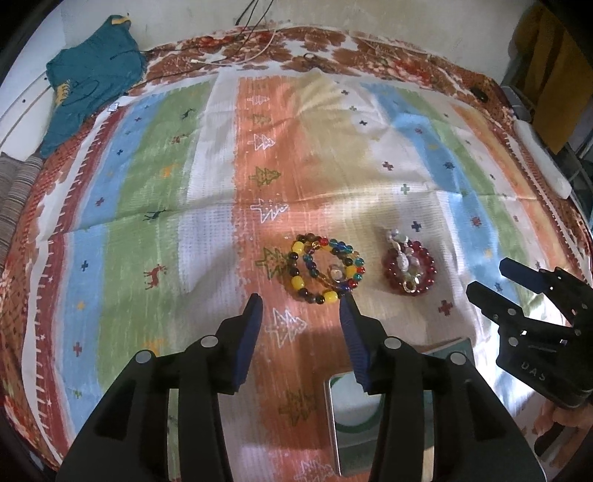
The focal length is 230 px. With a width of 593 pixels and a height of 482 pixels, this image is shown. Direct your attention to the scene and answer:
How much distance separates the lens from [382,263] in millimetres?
257

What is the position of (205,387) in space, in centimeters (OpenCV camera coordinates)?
(-2.9, 4.4, 5.6)

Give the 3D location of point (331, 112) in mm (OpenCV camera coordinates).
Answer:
(60, -254, 382)

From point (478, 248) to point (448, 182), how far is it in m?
0.125

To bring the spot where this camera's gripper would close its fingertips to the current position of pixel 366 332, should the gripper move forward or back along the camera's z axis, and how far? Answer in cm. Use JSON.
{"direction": "back", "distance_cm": 4.4}

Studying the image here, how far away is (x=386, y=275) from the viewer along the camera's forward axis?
0.823 feet

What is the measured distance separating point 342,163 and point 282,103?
7.58 inches

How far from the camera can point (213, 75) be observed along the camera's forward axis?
1.411 ft

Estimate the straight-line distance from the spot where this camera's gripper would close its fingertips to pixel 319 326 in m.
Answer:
0.102

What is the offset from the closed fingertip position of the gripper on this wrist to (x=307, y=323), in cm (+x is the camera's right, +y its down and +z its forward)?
(0.7, 4.4, 8.7)

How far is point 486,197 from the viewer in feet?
1.108

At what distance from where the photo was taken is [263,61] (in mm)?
481

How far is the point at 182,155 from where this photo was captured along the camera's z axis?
0.298 m

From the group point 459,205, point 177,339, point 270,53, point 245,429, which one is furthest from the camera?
point 270,53

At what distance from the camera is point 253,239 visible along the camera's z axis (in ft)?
0.814

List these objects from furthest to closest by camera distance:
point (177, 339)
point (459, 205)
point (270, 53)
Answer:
point (270, 53) > point (459, 205) > point (177, 339)

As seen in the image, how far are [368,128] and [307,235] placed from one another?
26.1cm

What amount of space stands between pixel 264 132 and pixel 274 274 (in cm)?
23.7

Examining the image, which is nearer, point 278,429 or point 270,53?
point 278,429

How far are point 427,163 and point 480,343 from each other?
0.309m

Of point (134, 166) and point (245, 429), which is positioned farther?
point (134, 166)

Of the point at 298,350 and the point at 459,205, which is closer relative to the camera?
the point at 298,350

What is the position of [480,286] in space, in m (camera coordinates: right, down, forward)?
(0.135, 0.031, 0.130)

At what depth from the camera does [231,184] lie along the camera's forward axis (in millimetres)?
285

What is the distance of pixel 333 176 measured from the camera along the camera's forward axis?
298 mm

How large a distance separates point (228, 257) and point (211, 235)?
3.3 centimetres

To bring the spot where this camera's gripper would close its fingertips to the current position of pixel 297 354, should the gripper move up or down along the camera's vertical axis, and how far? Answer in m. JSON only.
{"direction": "down", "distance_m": 0.071}
